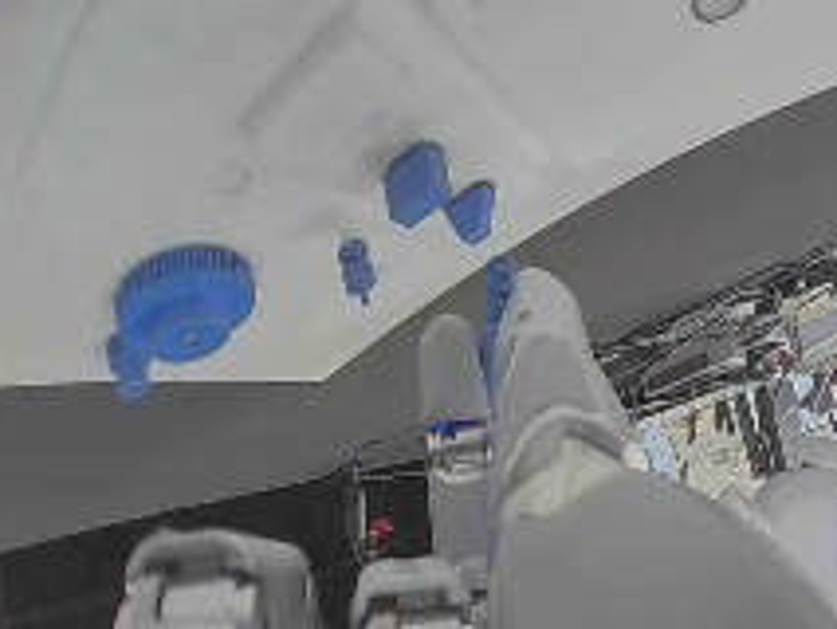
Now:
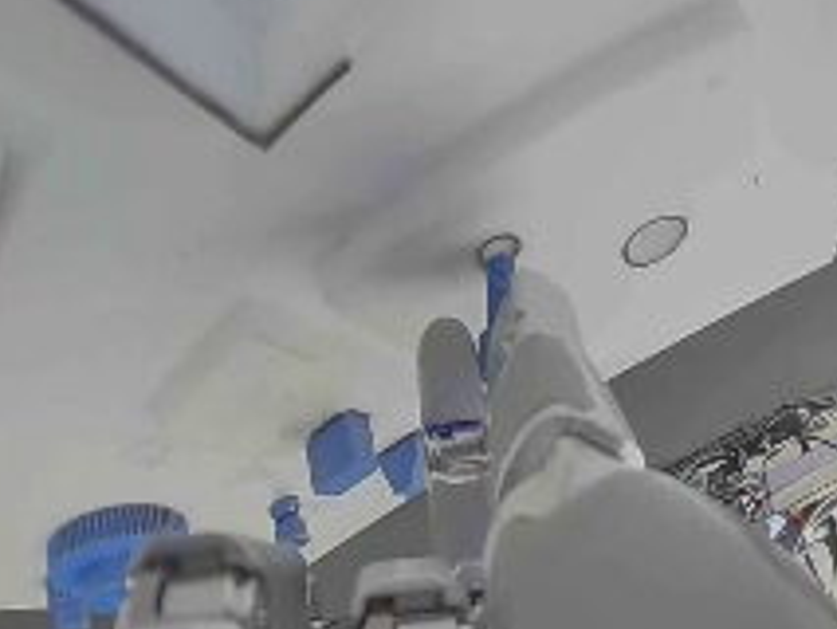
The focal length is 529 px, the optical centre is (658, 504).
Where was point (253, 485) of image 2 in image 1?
[321, 238]
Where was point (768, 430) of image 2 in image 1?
[804, 272]
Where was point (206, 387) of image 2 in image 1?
[302, 95]
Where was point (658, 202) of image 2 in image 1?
out of view
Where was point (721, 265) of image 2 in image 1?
[778, 45]
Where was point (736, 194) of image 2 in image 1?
out of view
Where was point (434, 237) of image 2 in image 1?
out of view
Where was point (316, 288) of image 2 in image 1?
out of view
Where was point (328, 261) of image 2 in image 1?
out of view
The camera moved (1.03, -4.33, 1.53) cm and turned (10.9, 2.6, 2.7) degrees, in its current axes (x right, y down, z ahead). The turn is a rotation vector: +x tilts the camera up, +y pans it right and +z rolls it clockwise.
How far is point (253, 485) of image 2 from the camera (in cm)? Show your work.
Same point in image 1: (321, 238)
Lens distortion: too large to triangulate
Estimated depth ~ 17.6 cm
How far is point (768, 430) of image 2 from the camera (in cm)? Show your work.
Same point in image 1: (804, 272)
Lens distortion: too large to triangulate
Estimated depth ~ 63.5 cm
